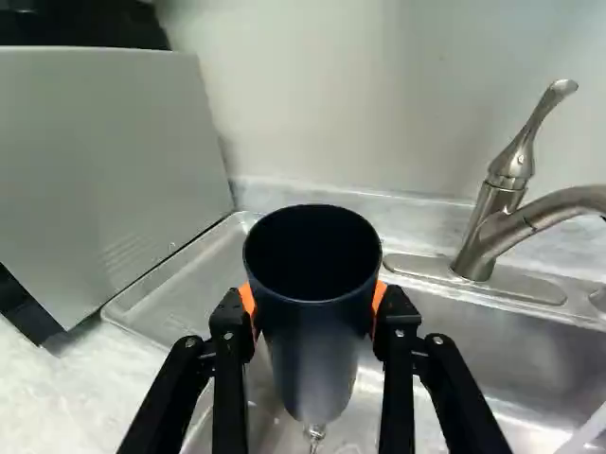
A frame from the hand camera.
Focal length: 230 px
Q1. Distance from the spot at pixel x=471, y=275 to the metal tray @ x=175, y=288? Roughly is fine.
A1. about 47 cm

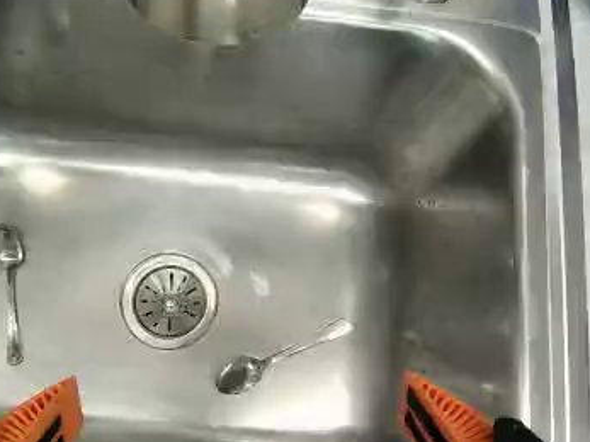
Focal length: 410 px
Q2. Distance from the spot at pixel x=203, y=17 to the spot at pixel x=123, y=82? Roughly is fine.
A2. about 33 cm

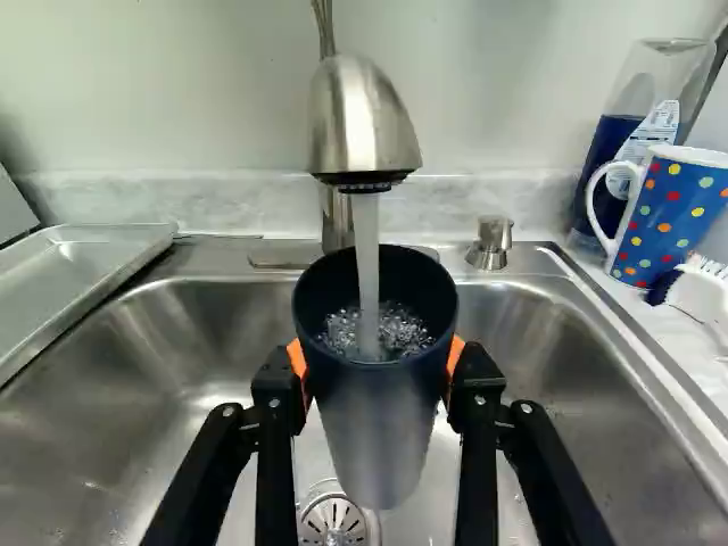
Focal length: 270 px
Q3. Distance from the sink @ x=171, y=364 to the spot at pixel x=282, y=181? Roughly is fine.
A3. about 30 cm

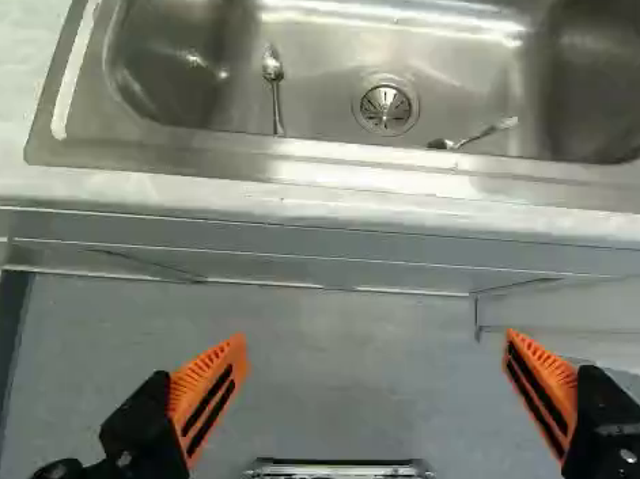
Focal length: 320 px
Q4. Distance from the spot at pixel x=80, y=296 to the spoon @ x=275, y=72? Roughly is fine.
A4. about 106 cm

